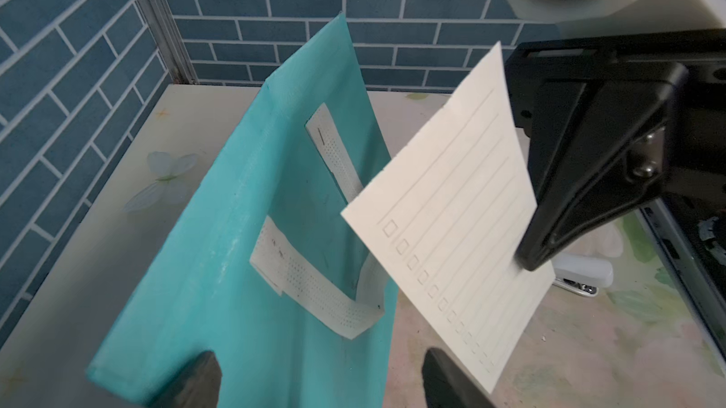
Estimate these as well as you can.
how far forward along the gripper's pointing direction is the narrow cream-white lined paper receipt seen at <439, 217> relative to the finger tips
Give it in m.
Roughly 0.024 m ahead of the tips.
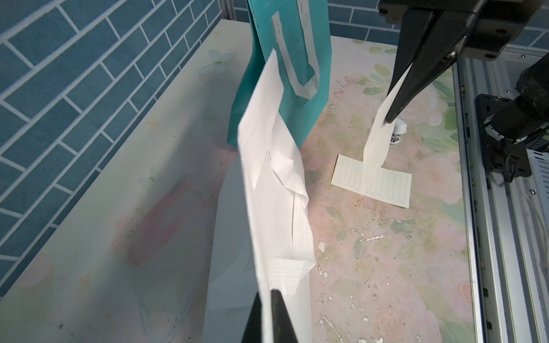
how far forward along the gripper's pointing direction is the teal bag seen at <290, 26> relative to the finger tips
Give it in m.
Roughly 0.243 m ahead of the tips.
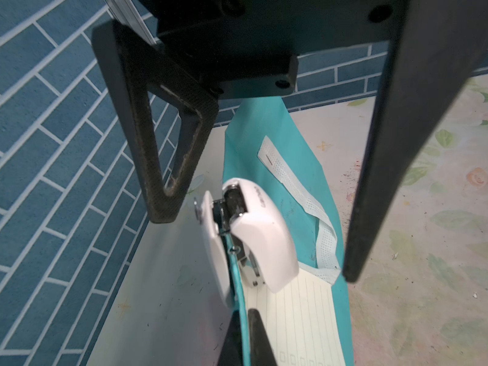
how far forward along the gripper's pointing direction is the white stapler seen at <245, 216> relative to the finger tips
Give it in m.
Roughly 0.009 m ahead of the tips.
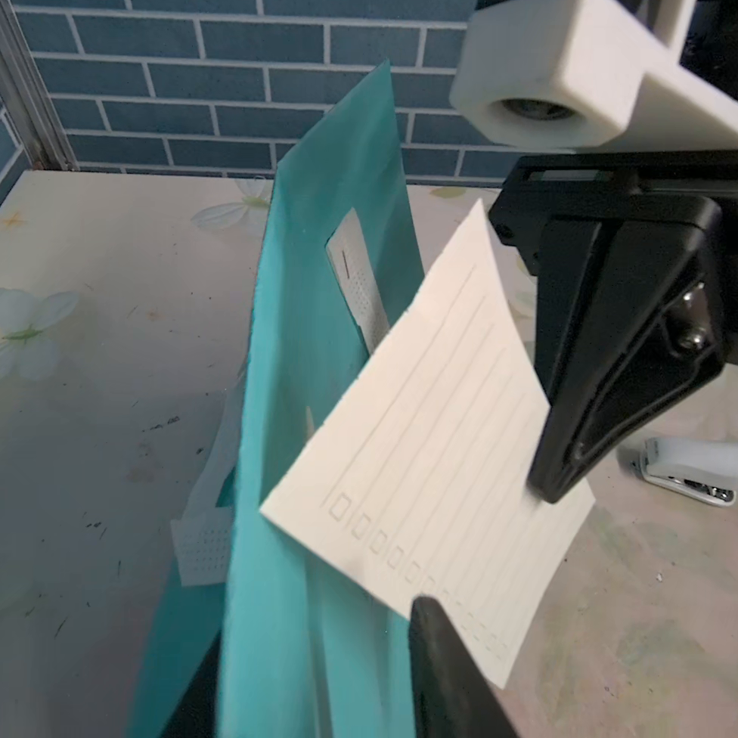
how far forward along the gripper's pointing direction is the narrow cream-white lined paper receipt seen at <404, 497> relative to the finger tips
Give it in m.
Roughly 0.025 m ahead of the tips.
